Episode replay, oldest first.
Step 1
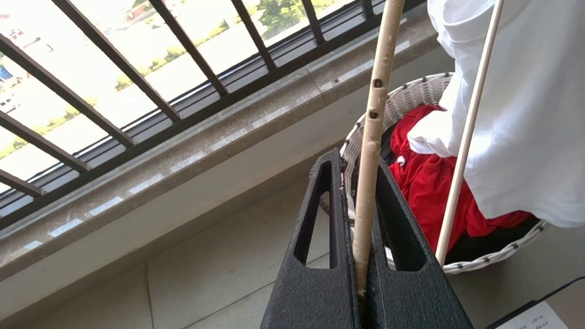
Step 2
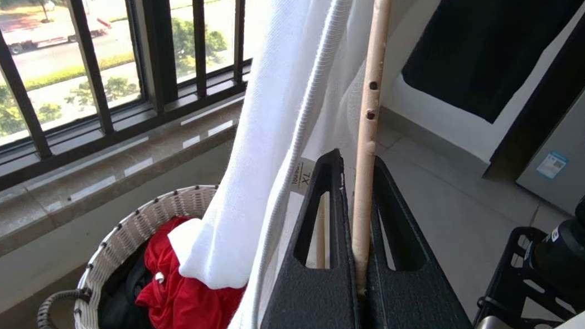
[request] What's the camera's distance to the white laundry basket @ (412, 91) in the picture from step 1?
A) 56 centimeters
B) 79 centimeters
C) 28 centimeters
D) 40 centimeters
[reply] B
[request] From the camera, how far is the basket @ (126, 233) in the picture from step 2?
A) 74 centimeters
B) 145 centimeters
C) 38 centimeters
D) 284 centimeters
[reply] A
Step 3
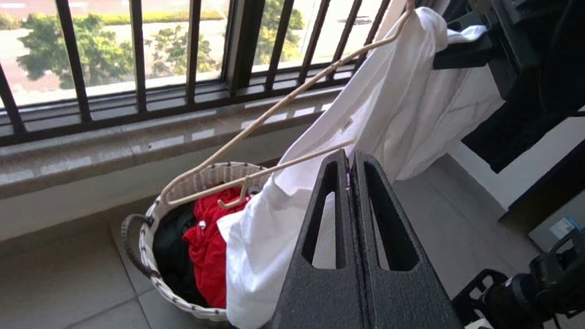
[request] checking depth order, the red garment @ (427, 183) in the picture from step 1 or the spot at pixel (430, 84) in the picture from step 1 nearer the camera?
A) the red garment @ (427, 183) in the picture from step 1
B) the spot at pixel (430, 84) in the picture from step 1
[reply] A
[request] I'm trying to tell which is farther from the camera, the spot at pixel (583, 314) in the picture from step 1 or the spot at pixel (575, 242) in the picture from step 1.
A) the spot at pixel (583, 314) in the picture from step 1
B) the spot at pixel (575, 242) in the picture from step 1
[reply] B
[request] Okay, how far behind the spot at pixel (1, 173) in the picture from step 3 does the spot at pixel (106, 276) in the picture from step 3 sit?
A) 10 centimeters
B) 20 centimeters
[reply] B
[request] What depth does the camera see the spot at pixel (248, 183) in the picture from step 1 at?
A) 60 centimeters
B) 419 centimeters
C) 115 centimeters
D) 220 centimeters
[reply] C
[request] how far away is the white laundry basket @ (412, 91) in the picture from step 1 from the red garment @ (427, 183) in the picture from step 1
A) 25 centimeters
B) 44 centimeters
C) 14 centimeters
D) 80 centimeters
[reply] A
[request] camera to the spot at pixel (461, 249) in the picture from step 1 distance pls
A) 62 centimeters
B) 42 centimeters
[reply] A
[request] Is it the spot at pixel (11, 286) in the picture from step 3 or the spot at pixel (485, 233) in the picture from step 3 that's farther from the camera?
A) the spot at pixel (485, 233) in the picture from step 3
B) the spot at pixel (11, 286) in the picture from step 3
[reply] A
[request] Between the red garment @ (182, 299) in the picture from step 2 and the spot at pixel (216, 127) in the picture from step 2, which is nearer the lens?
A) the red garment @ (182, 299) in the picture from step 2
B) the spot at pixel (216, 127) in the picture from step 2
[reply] A
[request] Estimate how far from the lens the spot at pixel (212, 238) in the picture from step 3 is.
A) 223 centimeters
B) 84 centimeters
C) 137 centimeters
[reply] B
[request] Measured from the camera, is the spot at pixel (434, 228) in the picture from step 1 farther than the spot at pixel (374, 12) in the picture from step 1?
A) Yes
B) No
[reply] B
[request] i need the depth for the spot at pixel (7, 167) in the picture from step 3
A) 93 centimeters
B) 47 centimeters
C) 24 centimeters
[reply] A
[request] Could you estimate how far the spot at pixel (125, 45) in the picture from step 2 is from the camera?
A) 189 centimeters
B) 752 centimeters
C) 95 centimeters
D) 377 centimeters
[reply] C
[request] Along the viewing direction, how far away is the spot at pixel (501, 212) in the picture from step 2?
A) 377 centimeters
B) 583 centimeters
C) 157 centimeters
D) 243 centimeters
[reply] C
